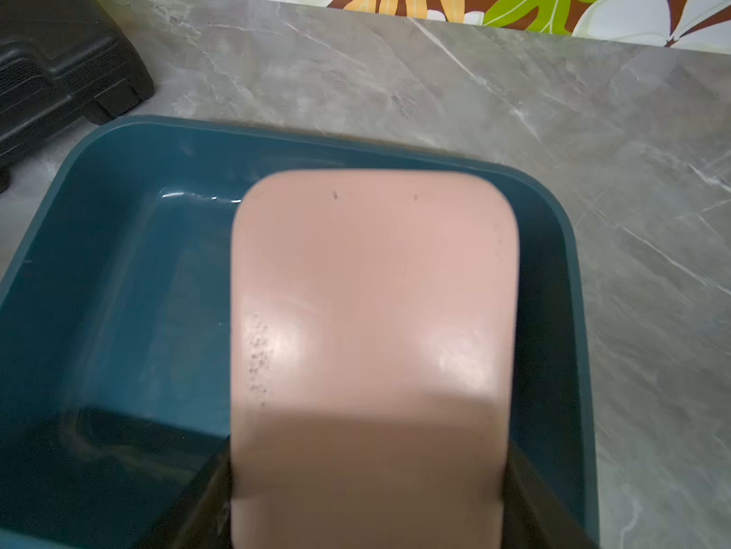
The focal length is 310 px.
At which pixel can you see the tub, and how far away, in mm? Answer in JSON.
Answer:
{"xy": [107, 284], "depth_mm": 232}

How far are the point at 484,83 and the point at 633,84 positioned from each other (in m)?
0.165

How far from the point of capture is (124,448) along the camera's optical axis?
210 mm

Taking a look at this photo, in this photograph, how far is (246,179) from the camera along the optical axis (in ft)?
0.825

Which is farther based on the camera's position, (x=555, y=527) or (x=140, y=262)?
(x=140, y=262)

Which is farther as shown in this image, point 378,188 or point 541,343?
point 541,343

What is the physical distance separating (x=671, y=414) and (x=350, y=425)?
0.308m

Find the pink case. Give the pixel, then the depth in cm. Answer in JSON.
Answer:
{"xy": [372, 309], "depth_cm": 7.4}

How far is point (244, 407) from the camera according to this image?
72 millimetres

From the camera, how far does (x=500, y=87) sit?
0.344 m

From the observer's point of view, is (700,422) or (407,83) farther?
(407,83)

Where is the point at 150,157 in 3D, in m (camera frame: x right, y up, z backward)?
(-0.172, 0.087, -0.234)

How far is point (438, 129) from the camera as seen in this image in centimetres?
32.1

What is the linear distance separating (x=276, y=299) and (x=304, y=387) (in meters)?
0.021

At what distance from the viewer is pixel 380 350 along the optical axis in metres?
0.074

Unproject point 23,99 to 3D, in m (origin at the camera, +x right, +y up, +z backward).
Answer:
(-0.311, 0.148, -0.257)

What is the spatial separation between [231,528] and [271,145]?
211 mm

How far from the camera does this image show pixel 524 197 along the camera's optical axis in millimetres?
227

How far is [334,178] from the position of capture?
0.075 metres
